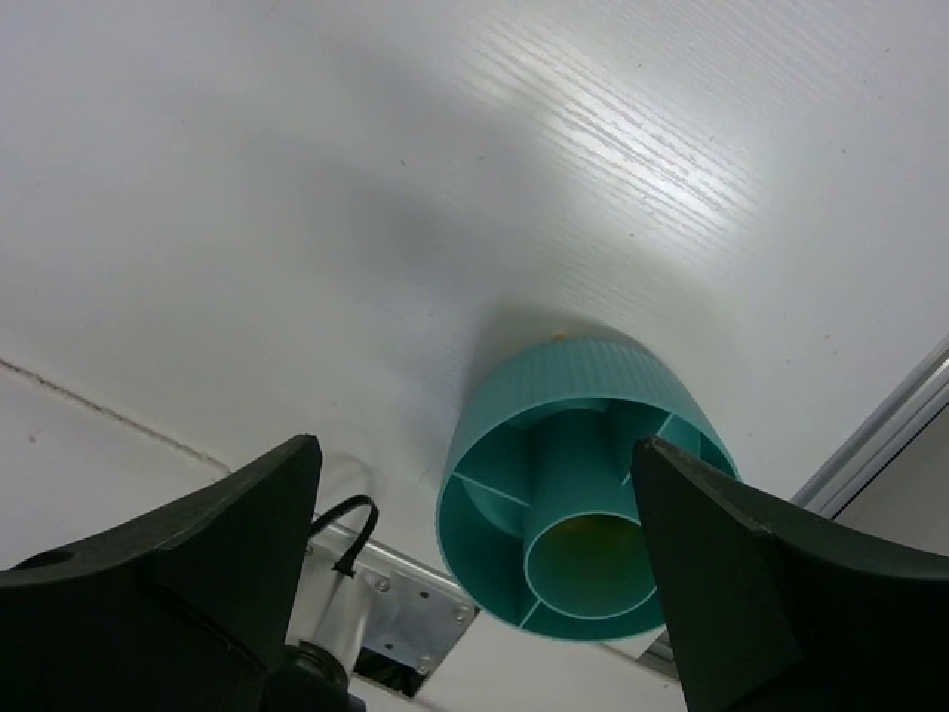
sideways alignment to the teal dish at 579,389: right: 4.5 cm
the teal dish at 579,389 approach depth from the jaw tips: 7.8 cm
